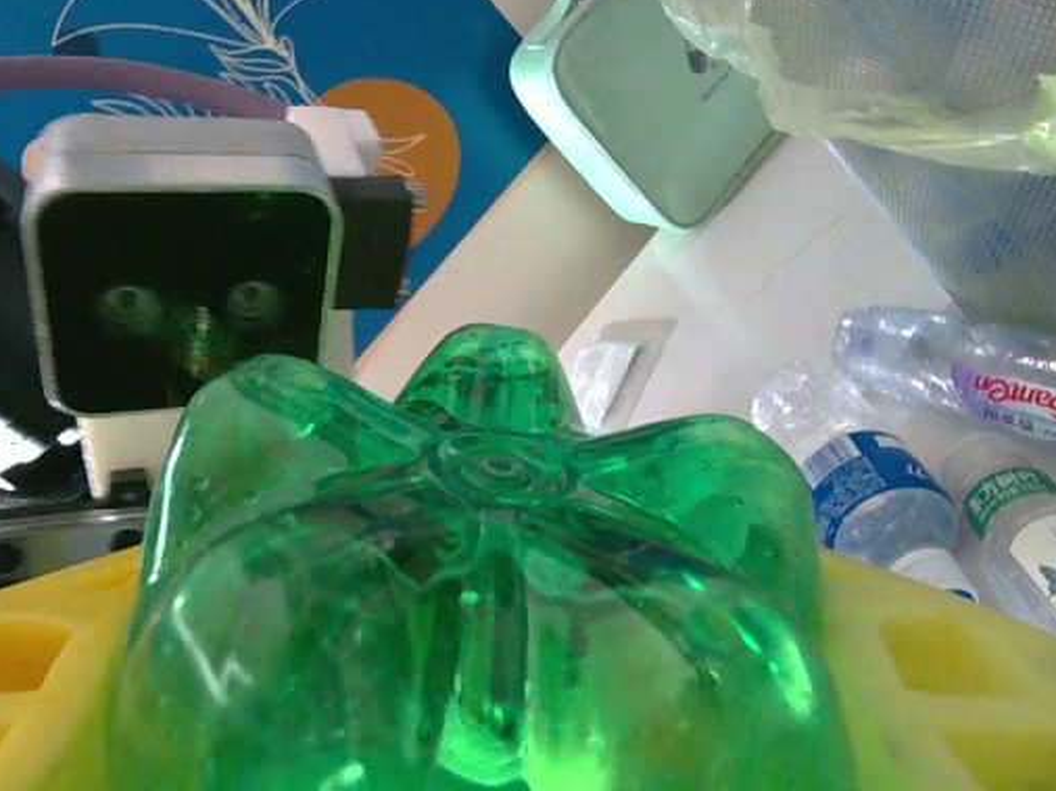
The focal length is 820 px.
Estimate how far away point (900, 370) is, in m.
0.443
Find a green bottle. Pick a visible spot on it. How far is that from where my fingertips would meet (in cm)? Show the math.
Where the fingertips would meet: at (468, 583), depth ≈ 9.4 cm
Green bottle: at (495, 666), depth ≈ 5.1 cm
Ahead = object depth − fingertip depth = 5.1 − 9.4 = -4.3 cm
Right of the fingertips ≈ 0.1 cm
Down from the fingertips ≈ -1.0 cm
Distance = √(ahead² + right² + down²) = √((-4.3)² + 0.1² + (-1.0)²) = 4.4 cm
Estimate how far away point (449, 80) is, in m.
0.774
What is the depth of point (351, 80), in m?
0.739
